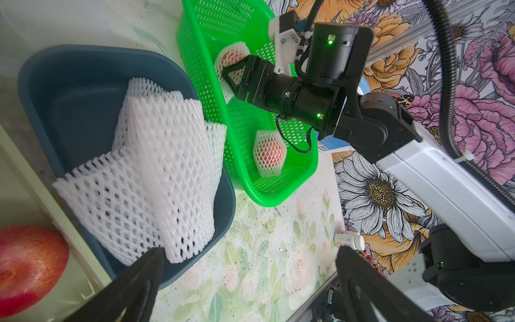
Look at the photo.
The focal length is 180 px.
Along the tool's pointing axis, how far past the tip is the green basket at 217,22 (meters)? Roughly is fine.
0.39m
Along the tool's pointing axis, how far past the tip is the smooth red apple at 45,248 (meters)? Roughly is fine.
0.03m
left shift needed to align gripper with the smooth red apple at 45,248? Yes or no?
yes
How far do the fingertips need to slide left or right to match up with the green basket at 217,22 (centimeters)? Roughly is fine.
left: 7cm
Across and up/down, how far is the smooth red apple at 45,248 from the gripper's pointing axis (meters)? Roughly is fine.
left: 0.16m; down: 0.04m
